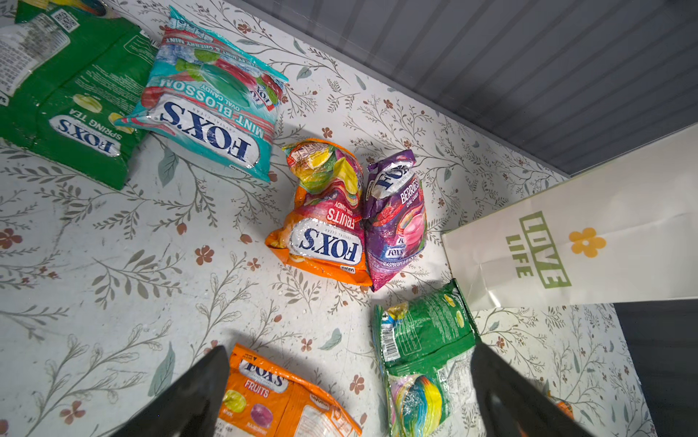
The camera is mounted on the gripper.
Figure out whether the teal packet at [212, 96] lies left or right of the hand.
Left
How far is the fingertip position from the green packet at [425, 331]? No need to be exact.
About 210mm
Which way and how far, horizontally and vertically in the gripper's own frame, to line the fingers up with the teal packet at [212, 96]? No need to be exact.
131mm left; 81mm up
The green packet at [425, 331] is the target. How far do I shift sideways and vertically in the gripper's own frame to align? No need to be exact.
88mm right; 140mm down
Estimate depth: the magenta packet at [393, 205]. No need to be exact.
About 259mm
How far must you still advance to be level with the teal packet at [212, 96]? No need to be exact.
About 203mm
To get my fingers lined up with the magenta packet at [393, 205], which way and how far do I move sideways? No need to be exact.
50mm right
